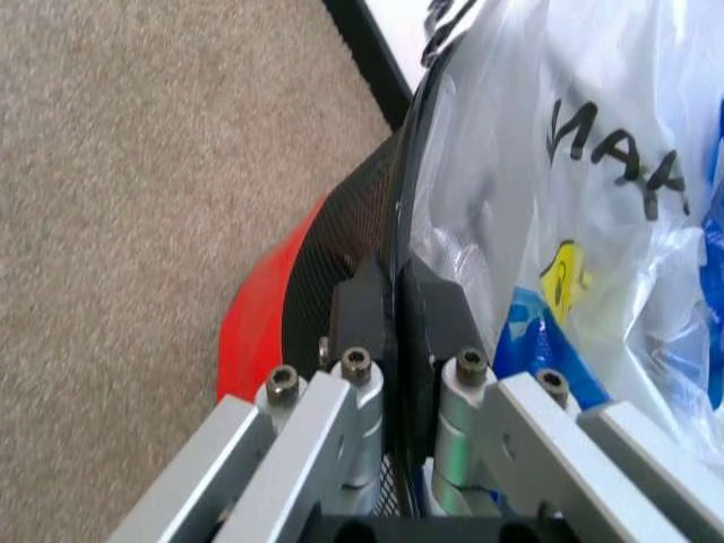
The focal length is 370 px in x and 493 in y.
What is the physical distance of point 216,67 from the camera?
0.379m

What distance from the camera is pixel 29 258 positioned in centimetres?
27.1

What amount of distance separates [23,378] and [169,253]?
0.119 m

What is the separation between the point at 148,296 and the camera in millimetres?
311

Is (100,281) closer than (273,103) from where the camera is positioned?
Yes

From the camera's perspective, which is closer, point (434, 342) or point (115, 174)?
point (434, 342)

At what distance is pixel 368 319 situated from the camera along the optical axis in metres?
0.105

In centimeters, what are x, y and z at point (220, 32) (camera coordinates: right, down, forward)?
(-15.1, -19.2, 38.8)

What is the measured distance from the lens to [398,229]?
4.98 inches

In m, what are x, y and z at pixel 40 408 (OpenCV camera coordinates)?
(-0.232, 0.073, 0.261)

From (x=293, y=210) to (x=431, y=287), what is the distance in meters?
0.310

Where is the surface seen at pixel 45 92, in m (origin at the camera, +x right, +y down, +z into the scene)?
(-0.256, -0.109, 0.293)

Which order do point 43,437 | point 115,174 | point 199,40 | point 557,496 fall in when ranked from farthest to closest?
1. point 199,40
2. point 115,174
3. point 43,437
4. point 557,496

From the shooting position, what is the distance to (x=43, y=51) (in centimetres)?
29.7

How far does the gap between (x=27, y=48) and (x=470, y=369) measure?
389mm

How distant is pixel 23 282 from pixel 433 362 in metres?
0.320

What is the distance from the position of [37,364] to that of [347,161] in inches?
13.00

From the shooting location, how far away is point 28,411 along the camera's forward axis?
25.7 cm

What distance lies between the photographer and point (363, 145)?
47.6 cm

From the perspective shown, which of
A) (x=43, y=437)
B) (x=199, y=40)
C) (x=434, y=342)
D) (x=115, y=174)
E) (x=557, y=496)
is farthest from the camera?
(x=199, y=40)

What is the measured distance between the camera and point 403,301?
4.61 inches

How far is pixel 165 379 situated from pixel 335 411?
286 millimetres

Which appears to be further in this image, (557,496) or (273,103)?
(273,103)
